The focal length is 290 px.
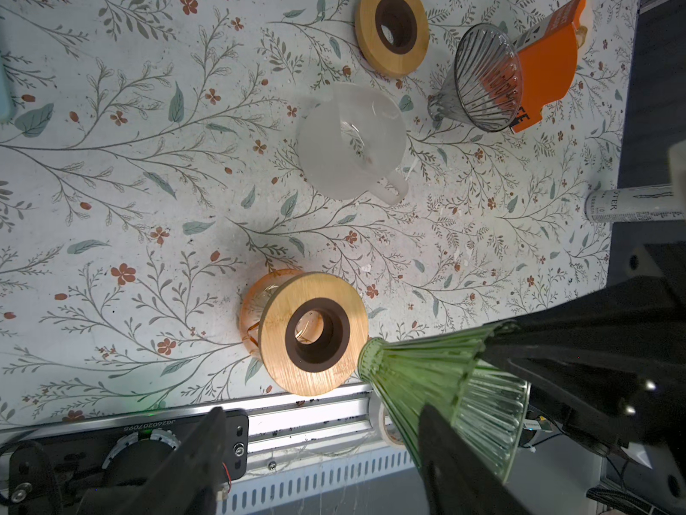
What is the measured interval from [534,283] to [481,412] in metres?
0.455

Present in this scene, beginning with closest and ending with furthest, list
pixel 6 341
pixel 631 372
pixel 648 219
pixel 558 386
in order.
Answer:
pixel 631 372, pixel 558 386, pixel 6 341, pixel 648 219

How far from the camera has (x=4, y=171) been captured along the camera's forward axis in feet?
0.704

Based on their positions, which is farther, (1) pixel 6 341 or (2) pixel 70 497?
(2) pixel 70 497

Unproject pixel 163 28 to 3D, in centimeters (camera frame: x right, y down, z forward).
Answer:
(-17.0, -20.2, 26.0)

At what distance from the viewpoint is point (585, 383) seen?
162 millimetres

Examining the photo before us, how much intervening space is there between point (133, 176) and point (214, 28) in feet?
0.527

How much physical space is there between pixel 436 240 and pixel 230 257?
289mm

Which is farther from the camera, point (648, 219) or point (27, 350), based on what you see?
point (648, 219)

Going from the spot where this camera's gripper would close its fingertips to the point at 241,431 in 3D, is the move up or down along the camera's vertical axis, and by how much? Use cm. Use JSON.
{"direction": "down", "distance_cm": 12.9}

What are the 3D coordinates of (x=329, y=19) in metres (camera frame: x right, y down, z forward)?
(-0.017, -0.260, 0.337)

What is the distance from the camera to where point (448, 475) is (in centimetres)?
7.6

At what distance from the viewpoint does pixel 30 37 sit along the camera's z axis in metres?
0.217

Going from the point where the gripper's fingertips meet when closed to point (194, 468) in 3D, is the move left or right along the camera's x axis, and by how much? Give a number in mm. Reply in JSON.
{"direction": "left", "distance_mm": 29}

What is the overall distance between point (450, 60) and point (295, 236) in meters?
0.332

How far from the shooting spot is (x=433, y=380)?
0.517 feet

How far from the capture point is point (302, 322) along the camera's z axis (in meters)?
0.267

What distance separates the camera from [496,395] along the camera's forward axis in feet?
0.586

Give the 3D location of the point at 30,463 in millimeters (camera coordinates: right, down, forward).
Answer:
(-273, 167, 230)

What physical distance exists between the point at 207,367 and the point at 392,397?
8.60 inches

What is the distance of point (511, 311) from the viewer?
1.719 feet

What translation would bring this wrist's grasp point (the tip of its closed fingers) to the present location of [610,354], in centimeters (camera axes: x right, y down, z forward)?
(12.3, -1.2, 4.0)

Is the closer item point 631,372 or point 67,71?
point 631,372

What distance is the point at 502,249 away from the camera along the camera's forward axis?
1.648 feet

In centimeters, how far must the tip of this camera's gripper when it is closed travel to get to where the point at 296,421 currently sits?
29.6

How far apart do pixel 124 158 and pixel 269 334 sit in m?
0.205

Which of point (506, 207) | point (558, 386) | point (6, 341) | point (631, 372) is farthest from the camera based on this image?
point (506, 207)
